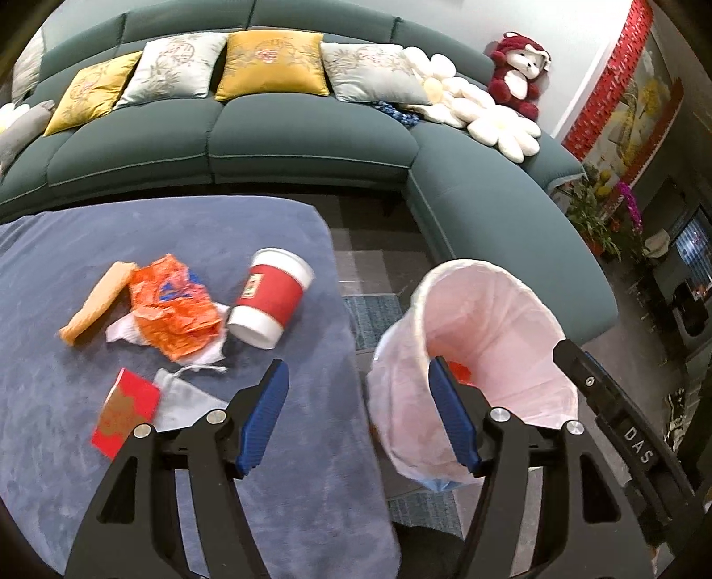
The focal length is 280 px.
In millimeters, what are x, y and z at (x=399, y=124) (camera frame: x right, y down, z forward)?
(163, -618, 891)

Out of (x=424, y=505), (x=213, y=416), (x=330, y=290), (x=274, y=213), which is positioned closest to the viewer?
(x=213, y=416)

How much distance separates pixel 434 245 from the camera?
801 mm

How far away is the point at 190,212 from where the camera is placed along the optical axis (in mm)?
353

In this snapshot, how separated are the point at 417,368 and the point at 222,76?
1219 mm

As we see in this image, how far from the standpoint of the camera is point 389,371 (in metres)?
0.263

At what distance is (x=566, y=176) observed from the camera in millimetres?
1008

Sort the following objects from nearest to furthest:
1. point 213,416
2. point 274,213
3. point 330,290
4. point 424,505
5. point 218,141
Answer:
point 213,416, point 330,290, point 274,213, point 424,505, point 218,141

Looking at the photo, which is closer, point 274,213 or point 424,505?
point 274,213

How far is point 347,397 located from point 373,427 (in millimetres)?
48

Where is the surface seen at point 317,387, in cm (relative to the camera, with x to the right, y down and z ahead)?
(-3.9, 9.9, 26.3)

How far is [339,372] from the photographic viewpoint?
27.9 cm

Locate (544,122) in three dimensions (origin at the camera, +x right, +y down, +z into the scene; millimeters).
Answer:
(1180, -1043, 1175)

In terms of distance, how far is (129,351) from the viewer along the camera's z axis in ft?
0.718

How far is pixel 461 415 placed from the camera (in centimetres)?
8.0

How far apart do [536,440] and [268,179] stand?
93.3cm

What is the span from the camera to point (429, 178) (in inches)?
31.22

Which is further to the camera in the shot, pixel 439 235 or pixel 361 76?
pixel 361 76

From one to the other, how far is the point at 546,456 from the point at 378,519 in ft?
0.713

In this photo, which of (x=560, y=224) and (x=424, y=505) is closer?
(x=424, y=505)

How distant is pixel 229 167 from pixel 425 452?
0.868 metres

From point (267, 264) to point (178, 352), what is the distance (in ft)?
0.416

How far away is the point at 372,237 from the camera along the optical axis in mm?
1083
